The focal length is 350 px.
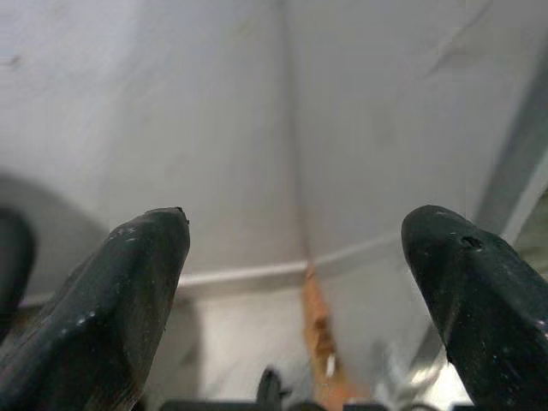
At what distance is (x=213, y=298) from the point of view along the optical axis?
3.068 ft

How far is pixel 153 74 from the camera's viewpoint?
1.754 ft

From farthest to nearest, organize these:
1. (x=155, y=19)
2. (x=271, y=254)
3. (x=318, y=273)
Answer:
1. (x=271, y=254)
2. (x=318, y=273)
3. (x=155, y=19)

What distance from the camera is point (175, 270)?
91 mm

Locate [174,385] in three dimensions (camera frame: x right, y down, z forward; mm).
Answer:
(-238, 422, 808)

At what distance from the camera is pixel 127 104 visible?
1.850 feet

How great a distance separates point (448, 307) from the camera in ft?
0.26

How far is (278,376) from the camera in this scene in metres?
0.80

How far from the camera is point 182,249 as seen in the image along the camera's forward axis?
9.9 cm

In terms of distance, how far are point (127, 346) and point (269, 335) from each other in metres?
0.85

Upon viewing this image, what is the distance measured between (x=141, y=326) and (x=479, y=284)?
0.220ft

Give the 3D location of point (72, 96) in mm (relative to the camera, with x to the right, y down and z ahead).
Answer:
(-322, -172, 547)

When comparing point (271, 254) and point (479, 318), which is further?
point (271, 254)

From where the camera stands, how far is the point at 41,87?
0.53m

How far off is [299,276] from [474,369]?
841mm

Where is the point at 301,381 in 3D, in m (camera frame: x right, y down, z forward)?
(0.058, 0.400, 0.786)

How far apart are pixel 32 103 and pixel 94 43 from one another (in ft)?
0.50

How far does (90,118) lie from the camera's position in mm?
575

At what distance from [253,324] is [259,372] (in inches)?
4.63

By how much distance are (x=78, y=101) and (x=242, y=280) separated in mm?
546

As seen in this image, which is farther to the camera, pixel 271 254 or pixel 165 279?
pixel 271 254

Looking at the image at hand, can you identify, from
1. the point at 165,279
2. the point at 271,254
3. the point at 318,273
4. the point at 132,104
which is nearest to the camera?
the point at 165,279

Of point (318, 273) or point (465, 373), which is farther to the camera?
point (318, 273)
